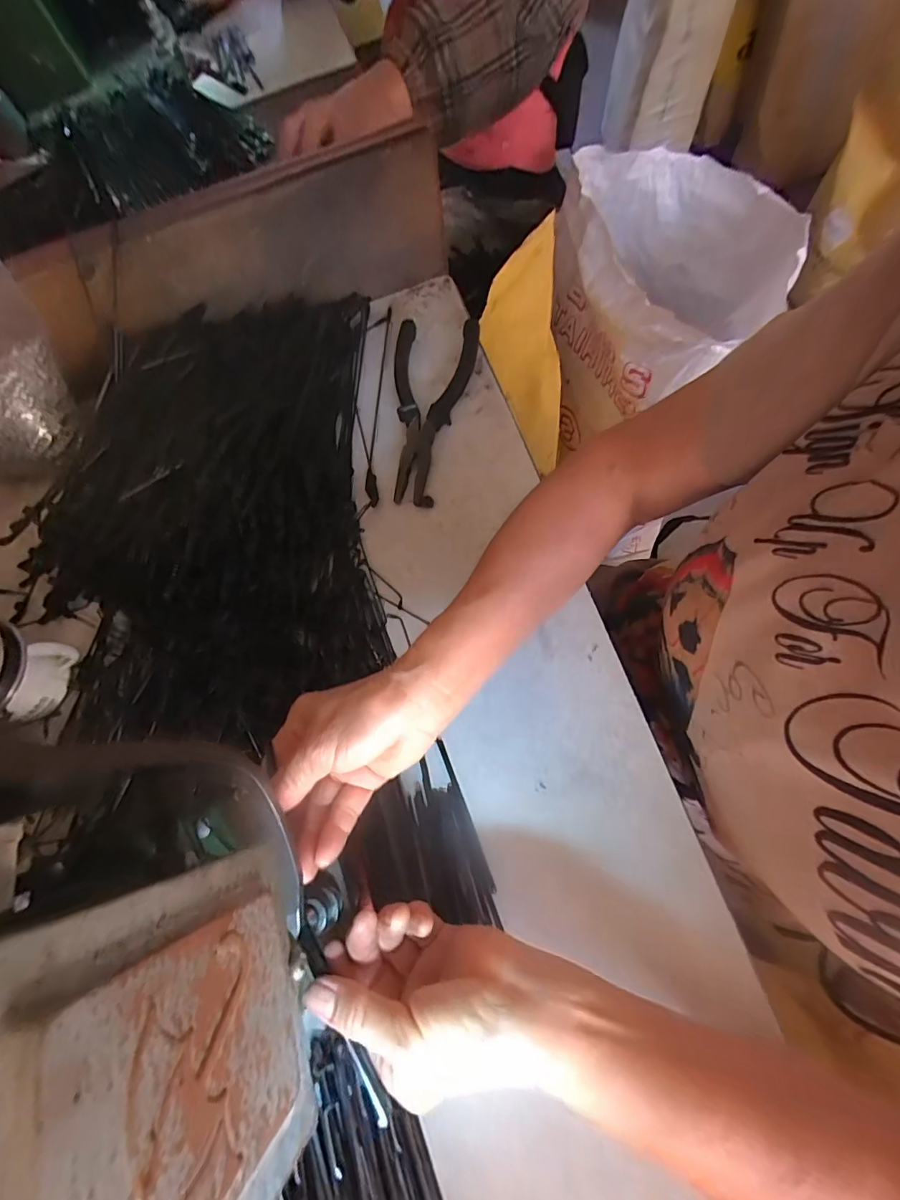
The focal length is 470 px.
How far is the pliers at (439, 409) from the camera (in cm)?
40.3
